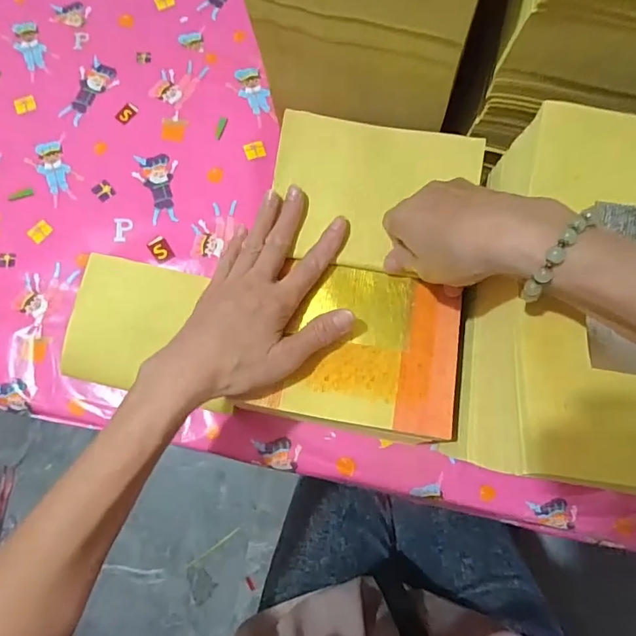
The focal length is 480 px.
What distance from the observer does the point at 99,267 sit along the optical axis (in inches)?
16.76

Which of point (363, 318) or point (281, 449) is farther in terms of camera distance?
point (281, 449)

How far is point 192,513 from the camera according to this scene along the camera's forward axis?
110.7 centimetres

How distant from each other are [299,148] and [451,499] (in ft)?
1.08

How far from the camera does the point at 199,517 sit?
110.7 cm

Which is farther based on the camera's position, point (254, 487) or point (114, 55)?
point (254, 487)

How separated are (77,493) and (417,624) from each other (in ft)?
1.11

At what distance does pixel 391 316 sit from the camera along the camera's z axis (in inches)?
14.20

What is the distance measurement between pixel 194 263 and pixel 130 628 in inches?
38.64

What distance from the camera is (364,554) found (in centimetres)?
58.8

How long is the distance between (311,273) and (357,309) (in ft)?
0.15

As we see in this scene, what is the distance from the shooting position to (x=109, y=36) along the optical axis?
0.52 metres

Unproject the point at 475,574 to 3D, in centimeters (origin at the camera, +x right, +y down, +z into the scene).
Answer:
(17.7, 28.8, 53.6)

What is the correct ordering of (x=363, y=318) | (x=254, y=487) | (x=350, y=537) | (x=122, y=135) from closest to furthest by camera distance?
(x=363, y=318), (x=122, y=135), (x=350, y=537), (x=254, y=487)

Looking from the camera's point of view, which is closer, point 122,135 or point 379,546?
point 122,135

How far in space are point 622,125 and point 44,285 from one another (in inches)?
19.19

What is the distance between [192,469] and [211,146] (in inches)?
33.25

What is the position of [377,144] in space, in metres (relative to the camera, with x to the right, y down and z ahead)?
(0.047, -0.138, 0.378)

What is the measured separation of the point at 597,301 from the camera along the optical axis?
0.782ft

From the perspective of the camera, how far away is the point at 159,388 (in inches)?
11.80

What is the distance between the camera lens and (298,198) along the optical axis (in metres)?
0.37

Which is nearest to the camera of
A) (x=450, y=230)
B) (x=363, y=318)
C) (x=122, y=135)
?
(x=450, y=230)

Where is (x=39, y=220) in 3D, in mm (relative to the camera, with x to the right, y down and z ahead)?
(-275, -97, 471)
